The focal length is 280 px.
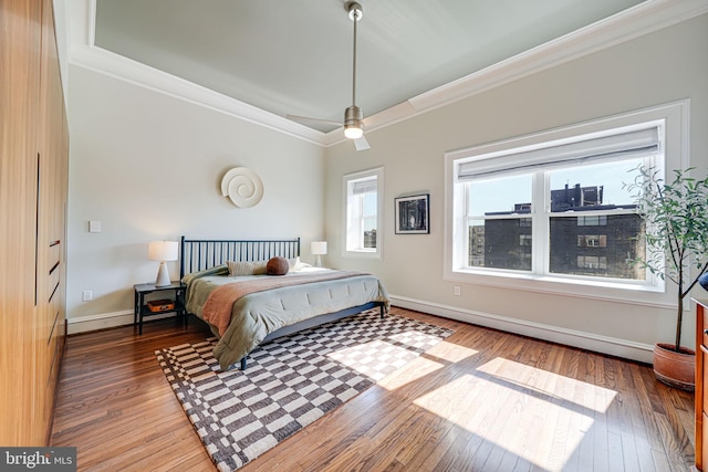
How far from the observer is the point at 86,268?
3062mm

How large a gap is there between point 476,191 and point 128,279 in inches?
176

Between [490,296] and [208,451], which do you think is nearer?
[208,451]

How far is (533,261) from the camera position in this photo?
3.22 meters

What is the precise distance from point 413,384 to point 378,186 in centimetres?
310

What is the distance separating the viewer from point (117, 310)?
128 inches

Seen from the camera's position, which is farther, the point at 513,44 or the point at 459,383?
the point at 513,44

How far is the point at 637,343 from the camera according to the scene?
2.51 meters

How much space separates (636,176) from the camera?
2607mm

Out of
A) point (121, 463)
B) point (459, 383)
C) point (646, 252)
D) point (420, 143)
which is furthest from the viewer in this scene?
point (420, 143)

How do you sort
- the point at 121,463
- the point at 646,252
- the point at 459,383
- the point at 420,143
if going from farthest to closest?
1. the point at 420,143
2. the point at 646,252
3. the point at 459,383
4. the point at 121,463

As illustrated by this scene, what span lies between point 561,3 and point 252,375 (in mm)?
3994

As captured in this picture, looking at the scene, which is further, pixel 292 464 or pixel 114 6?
pixel 114 6

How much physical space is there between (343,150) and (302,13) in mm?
2741

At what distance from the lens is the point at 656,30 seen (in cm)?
241

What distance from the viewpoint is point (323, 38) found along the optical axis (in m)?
2.76

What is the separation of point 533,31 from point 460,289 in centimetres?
284

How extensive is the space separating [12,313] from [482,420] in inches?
86.2

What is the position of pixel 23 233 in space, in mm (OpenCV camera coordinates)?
(-995, -7, 840)

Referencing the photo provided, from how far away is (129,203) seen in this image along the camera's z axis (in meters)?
3.32

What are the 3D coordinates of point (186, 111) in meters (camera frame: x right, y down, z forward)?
(-2.25, -1.68, 3.74)

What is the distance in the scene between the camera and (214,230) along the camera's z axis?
4.02 metres

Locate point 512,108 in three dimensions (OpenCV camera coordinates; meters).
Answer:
(1.83, -1.47, 3.21)
